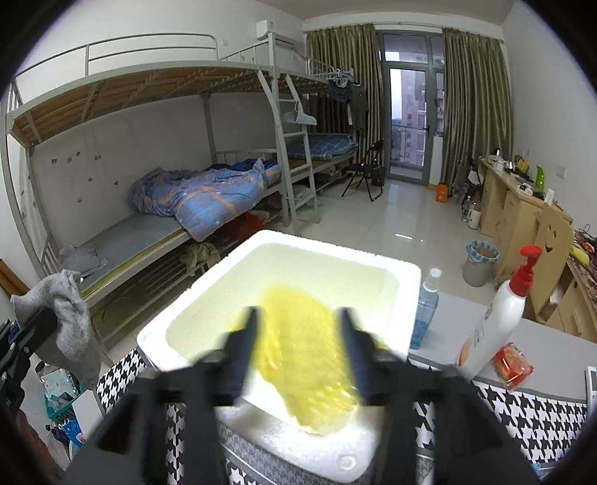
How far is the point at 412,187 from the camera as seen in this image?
3118 millimetres

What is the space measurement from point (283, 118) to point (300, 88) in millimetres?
1264

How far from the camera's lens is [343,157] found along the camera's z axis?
299.6 cm

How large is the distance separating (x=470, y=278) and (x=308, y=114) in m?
3.441

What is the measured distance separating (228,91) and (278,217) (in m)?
1.652

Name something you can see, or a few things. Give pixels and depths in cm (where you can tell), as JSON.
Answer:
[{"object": "red packet", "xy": [511, 366]}, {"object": "yellow cloth", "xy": [299, 328]}, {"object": "white pump bottle", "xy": [496, 317]}, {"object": "blue spray bottle", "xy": [425, 310], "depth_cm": 25.1}]

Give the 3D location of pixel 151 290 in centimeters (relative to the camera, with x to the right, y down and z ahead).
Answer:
(-105.6, 25.8, 138.4)

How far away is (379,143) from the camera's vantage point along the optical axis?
2.318 metres

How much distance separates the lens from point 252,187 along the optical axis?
1.420 m

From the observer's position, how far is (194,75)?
1.137 meters

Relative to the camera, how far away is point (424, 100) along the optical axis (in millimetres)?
2521

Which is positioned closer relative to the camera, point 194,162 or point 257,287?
point 257,287

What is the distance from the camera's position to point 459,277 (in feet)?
4.753

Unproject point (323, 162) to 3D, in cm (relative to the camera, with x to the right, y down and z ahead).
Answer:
(30.7, -112.9, 267.0)

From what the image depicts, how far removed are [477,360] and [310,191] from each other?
6.766 feet

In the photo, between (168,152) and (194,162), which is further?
(194,162)

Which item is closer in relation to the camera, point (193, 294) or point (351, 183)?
point (193, 294)

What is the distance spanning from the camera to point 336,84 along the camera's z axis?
2.145m
